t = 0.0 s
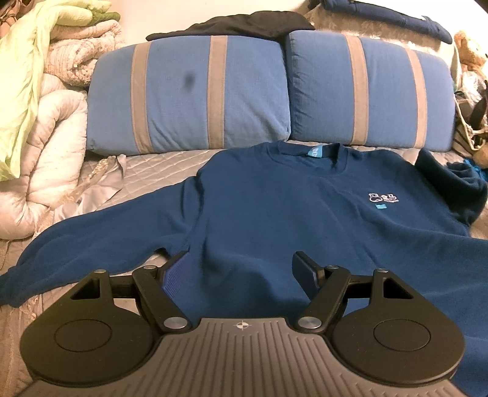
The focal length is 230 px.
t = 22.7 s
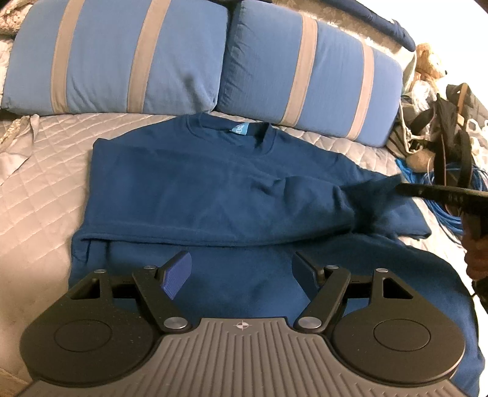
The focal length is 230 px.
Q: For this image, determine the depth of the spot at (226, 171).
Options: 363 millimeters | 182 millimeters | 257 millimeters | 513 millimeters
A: 363 millimeters
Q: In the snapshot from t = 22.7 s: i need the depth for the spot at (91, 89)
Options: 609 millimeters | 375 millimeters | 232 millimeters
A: 375 millimeters
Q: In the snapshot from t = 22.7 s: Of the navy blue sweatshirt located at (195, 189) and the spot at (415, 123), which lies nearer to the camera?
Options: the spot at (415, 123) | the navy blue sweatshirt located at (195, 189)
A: the navy blue sweatshirt located at (195, 189)
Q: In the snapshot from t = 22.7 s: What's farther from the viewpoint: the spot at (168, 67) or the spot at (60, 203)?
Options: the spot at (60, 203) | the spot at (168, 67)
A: the spot at (168, 67)
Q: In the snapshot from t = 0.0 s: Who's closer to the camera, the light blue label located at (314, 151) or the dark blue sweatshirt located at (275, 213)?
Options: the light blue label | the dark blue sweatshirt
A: the dark blue sweatshirt
